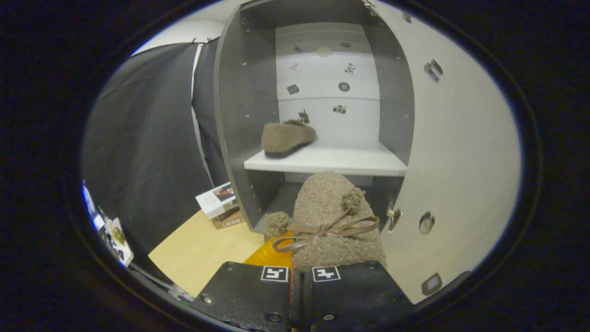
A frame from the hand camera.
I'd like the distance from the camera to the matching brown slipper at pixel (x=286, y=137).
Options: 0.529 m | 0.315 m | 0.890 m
0.315 m
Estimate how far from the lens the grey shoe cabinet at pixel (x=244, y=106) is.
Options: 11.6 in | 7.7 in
11.6 in
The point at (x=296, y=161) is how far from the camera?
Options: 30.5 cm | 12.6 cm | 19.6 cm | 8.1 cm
30.5 cm
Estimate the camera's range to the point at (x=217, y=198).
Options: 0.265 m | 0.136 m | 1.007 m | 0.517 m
0.517 m
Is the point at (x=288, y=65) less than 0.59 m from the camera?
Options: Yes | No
Yes
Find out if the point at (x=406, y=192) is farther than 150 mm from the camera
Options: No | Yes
Yes
